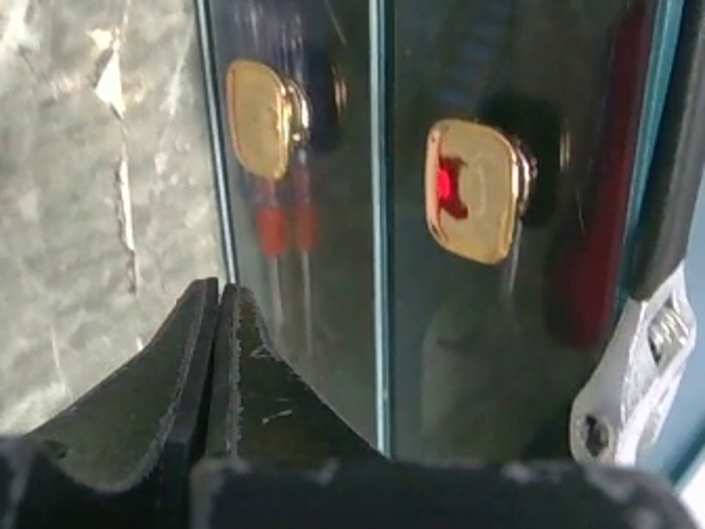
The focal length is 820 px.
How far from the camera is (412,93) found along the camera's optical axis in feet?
0.776

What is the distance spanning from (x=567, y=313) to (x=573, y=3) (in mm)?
82

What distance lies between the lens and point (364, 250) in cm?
27.9

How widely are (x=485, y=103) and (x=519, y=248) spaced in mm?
41

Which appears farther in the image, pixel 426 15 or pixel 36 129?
pixel 36 129

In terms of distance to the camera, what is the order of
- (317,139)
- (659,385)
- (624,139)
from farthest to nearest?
(317,139)
(659,385)
(624,139)

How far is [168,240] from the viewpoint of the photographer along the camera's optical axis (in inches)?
12.17

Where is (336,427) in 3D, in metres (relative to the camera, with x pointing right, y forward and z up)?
(-0.002, 0.086, -0.017)

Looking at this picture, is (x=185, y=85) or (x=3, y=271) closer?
(x=3, y=271)

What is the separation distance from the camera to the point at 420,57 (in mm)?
229

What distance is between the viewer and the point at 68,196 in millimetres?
267

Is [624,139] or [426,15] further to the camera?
[426,15]

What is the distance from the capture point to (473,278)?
0.250 meters

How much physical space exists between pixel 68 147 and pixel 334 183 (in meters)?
0.090

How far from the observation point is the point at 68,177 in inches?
10.42

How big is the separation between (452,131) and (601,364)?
68 mm

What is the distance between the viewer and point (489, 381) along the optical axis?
264 mm

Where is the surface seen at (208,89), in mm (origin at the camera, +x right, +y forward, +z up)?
(-53, 296, 65)

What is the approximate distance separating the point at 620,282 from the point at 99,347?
0.185 m

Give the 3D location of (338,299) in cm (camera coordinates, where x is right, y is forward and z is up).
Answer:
(-0.5, 30.4, -1.2)

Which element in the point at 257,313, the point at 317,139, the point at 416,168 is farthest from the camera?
the point at 317,139

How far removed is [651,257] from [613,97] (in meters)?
0.040

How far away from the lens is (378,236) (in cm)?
26.7
